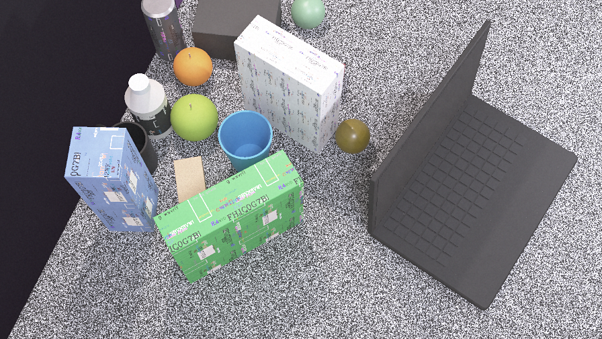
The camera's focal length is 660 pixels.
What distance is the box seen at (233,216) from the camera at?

The z-distance from the camera to the box seen at (233,216) is 34 inches.

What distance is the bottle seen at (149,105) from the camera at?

The z-distance from the camera to the bottle seen at (149,105) is 39 inches.

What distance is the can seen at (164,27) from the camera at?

The z-distance from the camera to the can seen at (164,27) is 42 inches.

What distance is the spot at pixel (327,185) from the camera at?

The z-distance from the camera to the spot at pixel (327,185) is 42 inches.

